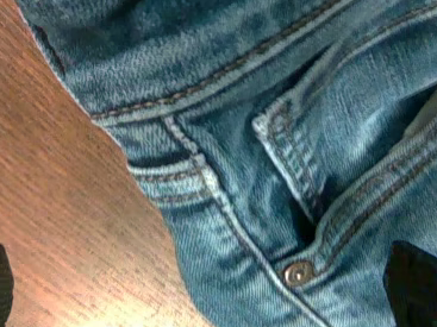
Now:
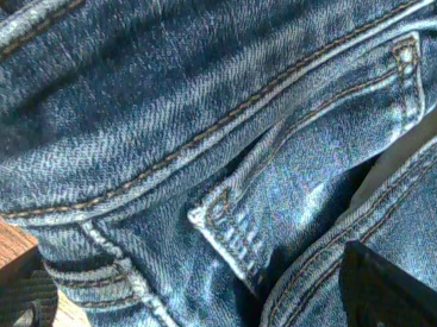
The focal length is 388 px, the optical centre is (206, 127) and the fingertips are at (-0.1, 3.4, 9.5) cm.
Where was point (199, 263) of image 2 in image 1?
[261, 174]
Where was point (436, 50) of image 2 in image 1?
out of view
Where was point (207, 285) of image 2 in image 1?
[267, 198]
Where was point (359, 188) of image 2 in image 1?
[412, 122]
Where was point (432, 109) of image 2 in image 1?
out of view
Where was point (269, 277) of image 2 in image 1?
[322, 203]
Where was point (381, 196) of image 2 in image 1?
[436, 127]
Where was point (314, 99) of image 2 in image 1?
[370, 24]
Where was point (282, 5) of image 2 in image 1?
out of view
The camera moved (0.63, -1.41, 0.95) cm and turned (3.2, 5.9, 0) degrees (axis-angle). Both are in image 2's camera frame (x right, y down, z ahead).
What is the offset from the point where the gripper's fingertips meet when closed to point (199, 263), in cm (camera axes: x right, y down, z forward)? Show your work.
Match in image 1: (261, 174)
Lens distortion: small
Without the rotation = (261, 174) rotated by (-3.2, -5.9, 0) degrees = (221, 196)
Disparity in y = 196 - 263 = -67 px
Pixels from centre = 196 - 127 = 69 px
Depth = (focal length * move down - pixels from centre * move ahead) / disparity = (388 * (-1.41) - 69 * 0.95) / (-67) = (-547.08 - 65.55) / (-67) = -612.63 / (-67) = 9.1 cm
Right of the camera = (x - centre x) * depth / focal length = (199 - 206) * 9.1 / 388 = -0.2 cm
Down from the camera = (y - centre y) * depth / focal length = (263 - 127) * 9.1 / 388 = 3.2 cm
Offset = (right, down, depth) - fingertips = (-0.2, 3.2, 9.1) - (-0.1, 3.4, 9.5) = (-0.1, -0.2, -0.4) cm
Between the fingers? yes
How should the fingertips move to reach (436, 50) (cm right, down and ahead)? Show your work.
Match in image 1: out of view, so can't triangulate
Depth ~ 10.9 cm
Right of the camera = (x - centre x) * depth / focal length = (436 - 206) * 10.9 / 388 = 6.5 cm
Down from the camera = (y - centre y) * depth / focal length = (50 - 127) * 10.9 / 388 = -2.2 cm
Offset = (right, down, depth) - fingertips = (6.5, -2.2, 10.9) - (-0.1, 3.4, 9.5) = (6.6, -5.6, 1.4) cm
Between the fingers? no
